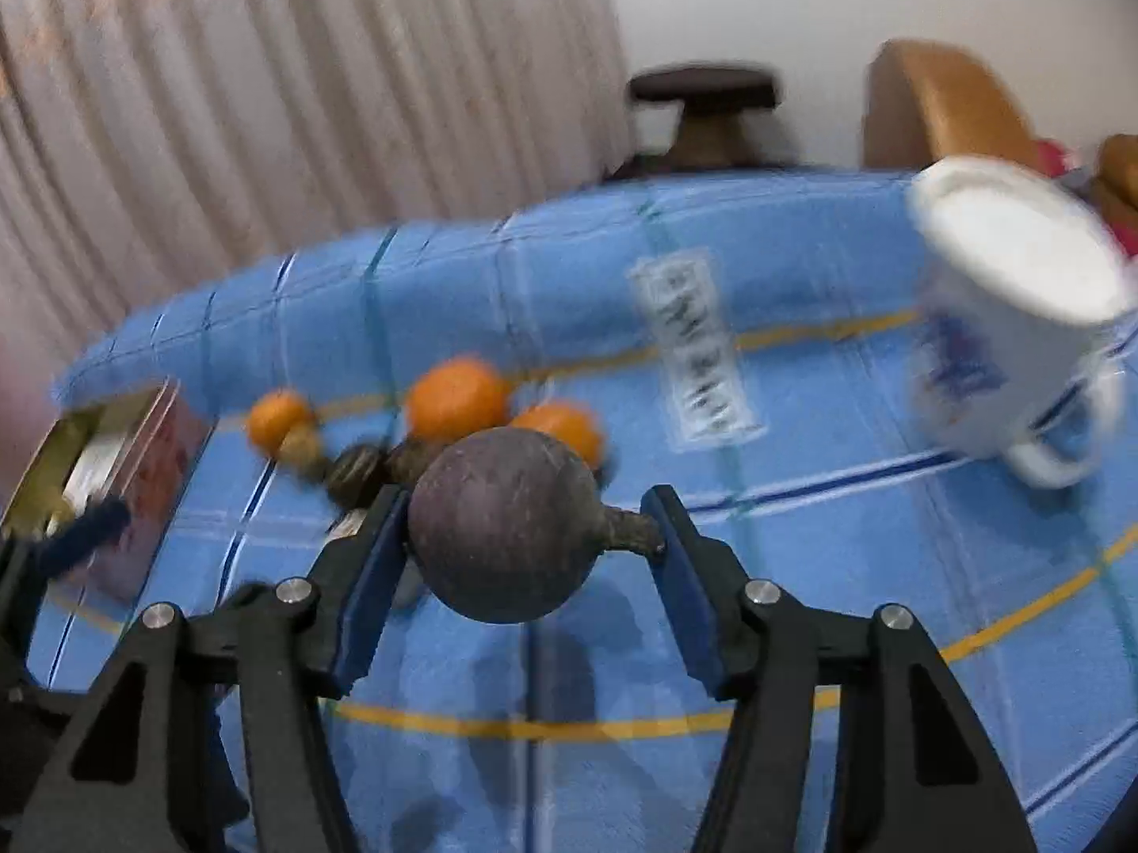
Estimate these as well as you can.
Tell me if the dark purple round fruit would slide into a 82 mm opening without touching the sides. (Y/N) Y
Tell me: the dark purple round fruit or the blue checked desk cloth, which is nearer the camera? the dark purple round fruit
